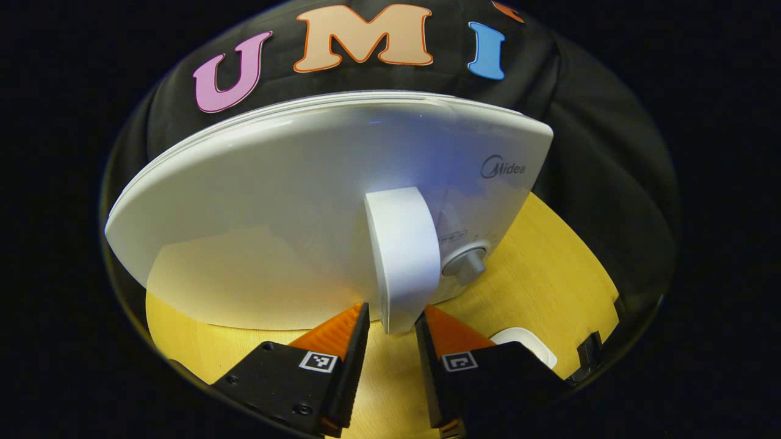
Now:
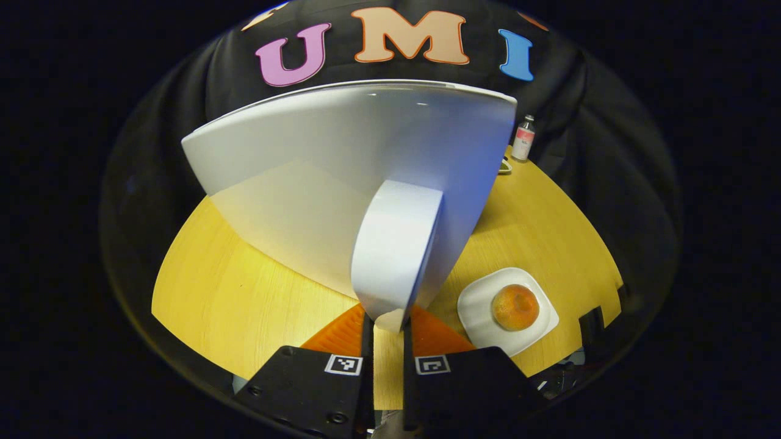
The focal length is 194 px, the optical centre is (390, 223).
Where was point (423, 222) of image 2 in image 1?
moved
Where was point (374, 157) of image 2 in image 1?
moved
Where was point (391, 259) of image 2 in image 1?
moved
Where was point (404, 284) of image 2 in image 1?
moved
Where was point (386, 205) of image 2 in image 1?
moved
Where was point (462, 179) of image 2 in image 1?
moved
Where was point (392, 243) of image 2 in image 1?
moved
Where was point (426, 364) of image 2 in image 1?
on the gripper
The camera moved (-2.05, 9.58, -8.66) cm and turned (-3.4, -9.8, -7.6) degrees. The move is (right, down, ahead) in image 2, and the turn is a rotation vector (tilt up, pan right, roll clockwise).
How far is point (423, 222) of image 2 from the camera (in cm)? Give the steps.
In image 1: it moved, so can't triangulate
Depth ≈ 6.5 cm
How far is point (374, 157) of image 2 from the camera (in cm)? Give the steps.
In image 1: it moved, so can't triangulate
Depth ≈ 7.1 cm
